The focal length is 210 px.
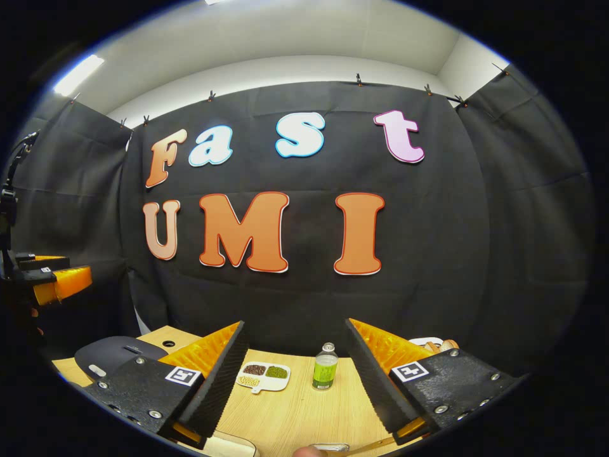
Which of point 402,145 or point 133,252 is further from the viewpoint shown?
point 133,252

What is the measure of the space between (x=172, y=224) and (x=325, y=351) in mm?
758

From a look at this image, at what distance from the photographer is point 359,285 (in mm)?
631

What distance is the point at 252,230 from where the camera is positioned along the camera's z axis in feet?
2.239

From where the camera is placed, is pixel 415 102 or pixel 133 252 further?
pixel 133 252

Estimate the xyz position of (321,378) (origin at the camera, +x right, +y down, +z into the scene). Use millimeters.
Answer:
(51, 428, 376)

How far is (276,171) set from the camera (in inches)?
26.95

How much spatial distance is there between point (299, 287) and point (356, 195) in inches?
15.58

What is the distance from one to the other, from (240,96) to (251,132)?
0.264 meters

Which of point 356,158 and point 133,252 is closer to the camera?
point 356,158

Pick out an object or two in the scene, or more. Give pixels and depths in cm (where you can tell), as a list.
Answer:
- green bottle (323,374): 37.6 cm
- divided white dish (263,374): 46.0 cm
- chopstick holder (330,447)
- cooker (116,358)
- wooden table (297,406)
- wooden spoon handle (373,444)

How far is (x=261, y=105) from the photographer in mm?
710

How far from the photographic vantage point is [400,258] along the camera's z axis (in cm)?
61.8

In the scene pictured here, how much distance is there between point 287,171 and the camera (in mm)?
680

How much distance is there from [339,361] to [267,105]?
3.837 feet

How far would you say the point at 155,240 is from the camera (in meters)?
0.722

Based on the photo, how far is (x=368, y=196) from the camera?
0.644 meters

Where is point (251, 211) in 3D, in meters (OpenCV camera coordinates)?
(-0.183, -0.069, 0.685)
